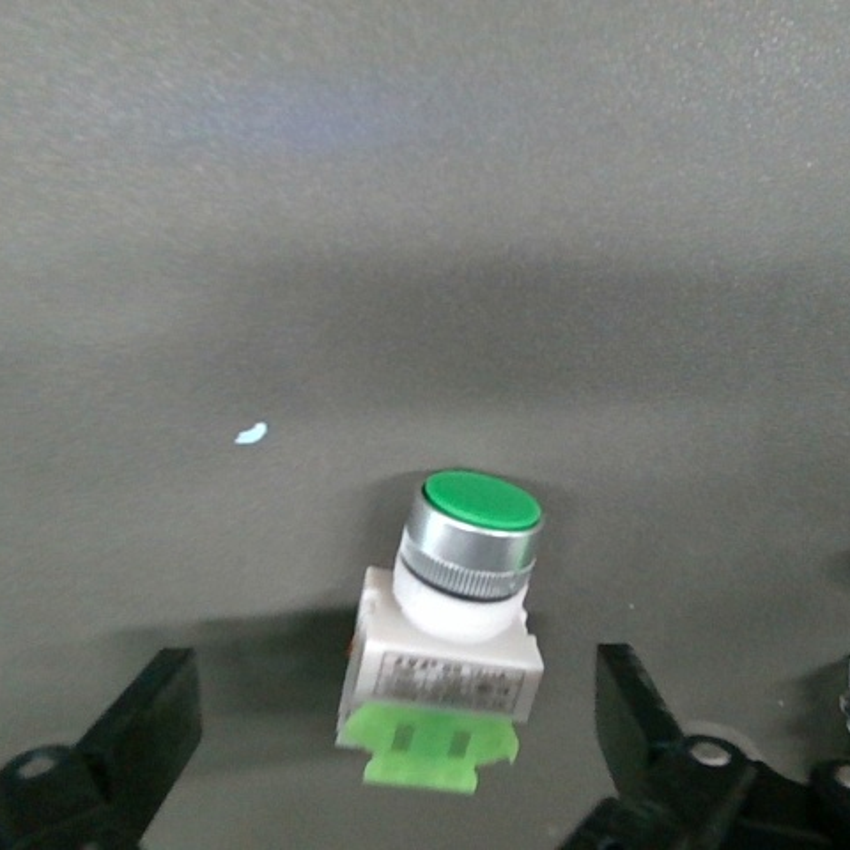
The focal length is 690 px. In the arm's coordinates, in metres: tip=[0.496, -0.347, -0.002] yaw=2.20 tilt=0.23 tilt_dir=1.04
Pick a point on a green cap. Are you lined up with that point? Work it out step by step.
Green cap: at (482, 500)
Spot straight below the gripper: (399, 691)
Error right in the image ~ 0.019 m
Error up in the image ~ 0.054 m
Image right, in the arm's axes = (cos(yaw), sin(yaw)) = (cos(2.20), sin(2.20)) = (-0.589, 0.808)
Image up, in the arm's axes = (-sin(yaw), cos(yaw)) = (-0.808, -0.589)
Move = error right * image right + error up * image up = 0.019 * (-0.589, 0.808) + 0.054 * (-0.808, -0.589) = (-0.055, -0.016) m
Target = tip + move = (0.496, -0.347) + (-0.055, -0.016) = (0.441, -0.363) m
Distance to move = sqrt((-0.055)**2 + (-0.016)**2) = 0.057 m
Lined up (within 0.02 m)? 0.057 >= 0.02, so no
